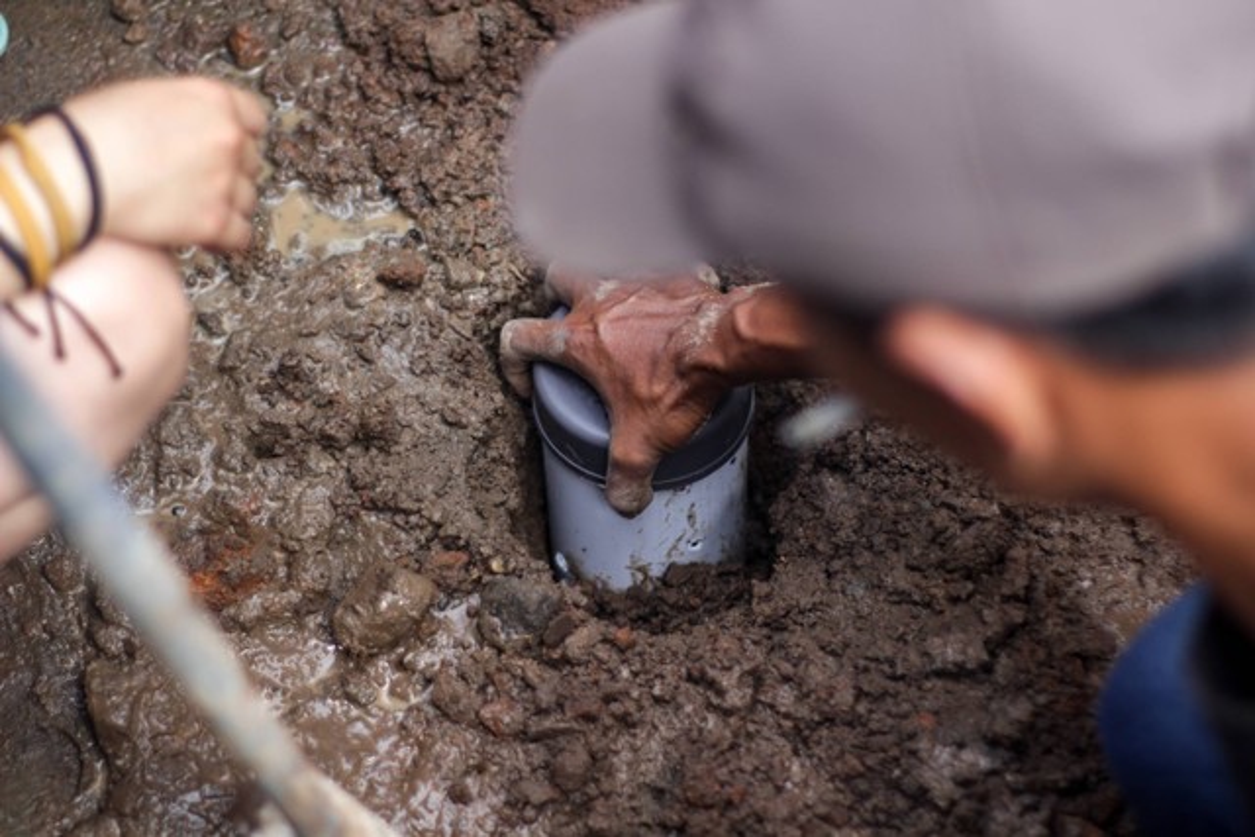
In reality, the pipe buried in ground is 12 centimetres wide.
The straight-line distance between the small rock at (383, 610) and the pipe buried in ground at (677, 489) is 17 centimetres.
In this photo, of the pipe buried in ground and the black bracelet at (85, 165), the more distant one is the pipe buried in ground.
